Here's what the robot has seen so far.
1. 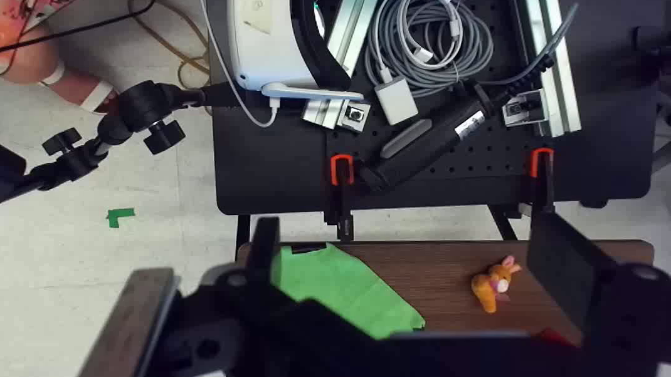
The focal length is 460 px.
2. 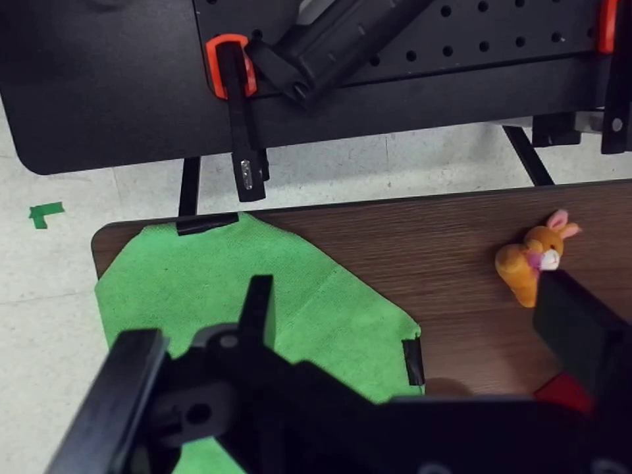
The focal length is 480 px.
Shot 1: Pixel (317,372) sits 0.08 m from the camera.
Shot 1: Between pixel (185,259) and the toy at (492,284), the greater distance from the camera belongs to pixel (185,259).
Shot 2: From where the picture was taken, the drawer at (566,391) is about 0.46 m away.
